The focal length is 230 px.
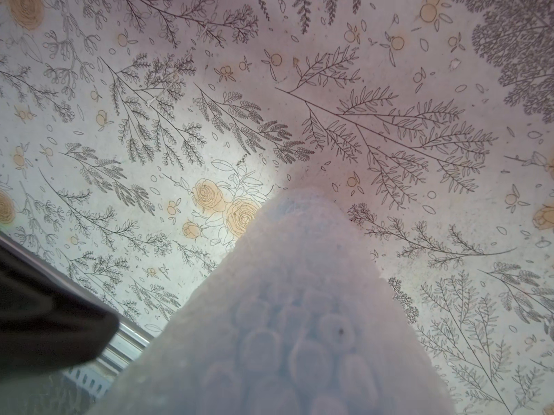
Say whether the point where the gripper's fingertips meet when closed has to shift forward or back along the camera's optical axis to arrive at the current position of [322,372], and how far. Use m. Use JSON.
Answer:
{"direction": "back", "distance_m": 0.028}

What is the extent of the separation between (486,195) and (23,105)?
427 mm

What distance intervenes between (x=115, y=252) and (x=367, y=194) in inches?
10.50

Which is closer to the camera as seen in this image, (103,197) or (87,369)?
(103,197)

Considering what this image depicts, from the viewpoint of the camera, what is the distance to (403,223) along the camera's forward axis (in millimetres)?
188

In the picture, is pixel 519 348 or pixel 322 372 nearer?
pixel 322 372

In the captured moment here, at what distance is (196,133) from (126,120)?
0.230ft

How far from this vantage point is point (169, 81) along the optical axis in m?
0.205

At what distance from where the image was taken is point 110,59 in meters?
0.212

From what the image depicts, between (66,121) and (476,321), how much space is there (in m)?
0.417

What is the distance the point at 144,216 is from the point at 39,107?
0.458 ft

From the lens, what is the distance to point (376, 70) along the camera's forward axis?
167 mm

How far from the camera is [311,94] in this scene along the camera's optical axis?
7.13 inches

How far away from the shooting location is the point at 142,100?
21.5cm

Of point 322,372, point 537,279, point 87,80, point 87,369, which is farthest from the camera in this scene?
point 87,369

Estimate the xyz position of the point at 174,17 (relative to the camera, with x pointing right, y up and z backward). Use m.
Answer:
(-0.082, 0.143, -0.191)

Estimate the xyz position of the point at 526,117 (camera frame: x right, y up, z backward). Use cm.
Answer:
(17.6, 5.9, -15.2)

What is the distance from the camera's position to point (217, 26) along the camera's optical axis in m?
0.185

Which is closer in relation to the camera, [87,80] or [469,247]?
[469,247]

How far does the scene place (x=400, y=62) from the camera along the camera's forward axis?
0.531 ft

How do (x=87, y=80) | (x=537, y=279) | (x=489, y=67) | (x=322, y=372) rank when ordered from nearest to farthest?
(x=322, y=372), (x=489, y=67), (x=537, y=279), (x=87, y=80)

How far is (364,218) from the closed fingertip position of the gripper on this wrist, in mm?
127

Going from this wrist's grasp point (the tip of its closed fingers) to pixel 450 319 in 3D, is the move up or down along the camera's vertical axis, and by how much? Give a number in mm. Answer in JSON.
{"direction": "down", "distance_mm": 44}

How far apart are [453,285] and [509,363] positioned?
0.288ft

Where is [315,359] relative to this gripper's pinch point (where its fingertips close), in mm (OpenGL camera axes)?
(5, 8, 28)

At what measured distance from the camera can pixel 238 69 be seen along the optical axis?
7.46 inches

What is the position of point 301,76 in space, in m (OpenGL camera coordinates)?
(0.019, 0.096, -0.180)
